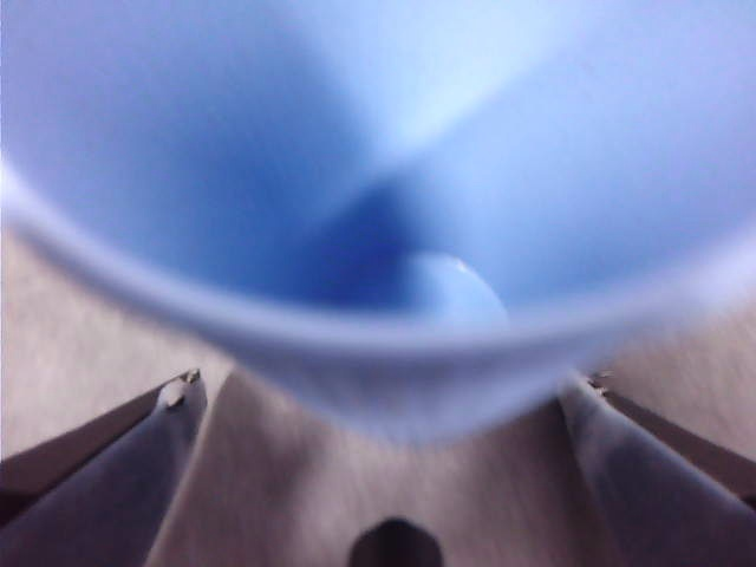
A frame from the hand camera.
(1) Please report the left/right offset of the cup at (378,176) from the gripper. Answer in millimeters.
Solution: That's 2 mm left.
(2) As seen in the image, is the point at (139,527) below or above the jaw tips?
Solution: The point at (139,527) appears below the jaw tips in the image.
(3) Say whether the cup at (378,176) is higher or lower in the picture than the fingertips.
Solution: The cup at (378,176) is higher in the picture.
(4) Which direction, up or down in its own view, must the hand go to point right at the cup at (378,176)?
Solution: Up, in the camera frame.
